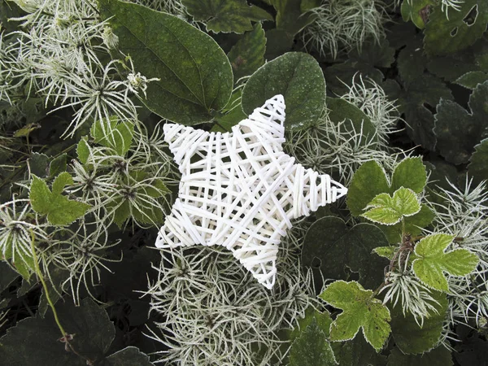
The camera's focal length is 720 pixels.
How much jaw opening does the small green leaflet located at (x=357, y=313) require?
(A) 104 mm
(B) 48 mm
(B)
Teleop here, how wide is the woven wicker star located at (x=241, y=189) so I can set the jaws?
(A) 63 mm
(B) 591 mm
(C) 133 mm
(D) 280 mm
(C)
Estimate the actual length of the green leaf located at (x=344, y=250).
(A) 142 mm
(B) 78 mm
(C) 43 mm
(B)
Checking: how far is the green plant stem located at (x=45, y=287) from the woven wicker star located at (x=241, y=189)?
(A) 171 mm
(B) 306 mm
(A)
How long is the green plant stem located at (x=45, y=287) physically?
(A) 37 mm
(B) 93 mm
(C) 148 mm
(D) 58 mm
(B)
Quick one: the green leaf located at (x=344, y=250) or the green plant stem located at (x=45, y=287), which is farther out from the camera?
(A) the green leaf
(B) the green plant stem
(A)
